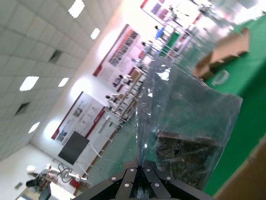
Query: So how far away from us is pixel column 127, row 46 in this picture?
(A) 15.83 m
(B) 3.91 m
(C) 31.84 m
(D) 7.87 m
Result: D
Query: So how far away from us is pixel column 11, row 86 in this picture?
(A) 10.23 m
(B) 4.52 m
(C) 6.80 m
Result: B
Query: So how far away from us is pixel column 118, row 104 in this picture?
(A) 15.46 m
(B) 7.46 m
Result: B
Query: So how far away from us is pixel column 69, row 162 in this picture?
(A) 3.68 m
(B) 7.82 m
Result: B
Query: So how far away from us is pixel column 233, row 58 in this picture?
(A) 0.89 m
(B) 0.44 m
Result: A
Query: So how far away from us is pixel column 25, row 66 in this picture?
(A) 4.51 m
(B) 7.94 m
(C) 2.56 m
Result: A
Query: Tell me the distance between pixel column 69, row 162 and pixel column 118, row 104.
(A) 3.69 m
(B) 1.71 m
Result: A
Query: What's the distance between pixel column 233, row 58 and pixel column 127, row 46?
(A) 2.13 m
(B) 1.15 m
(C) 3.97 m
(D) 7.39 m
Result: D
